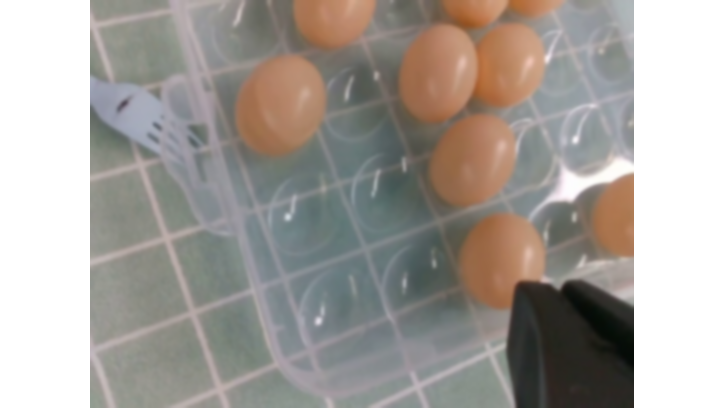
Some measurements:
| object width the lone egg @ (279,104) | 44 mm |
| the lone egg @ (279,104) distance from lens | 262 mm |
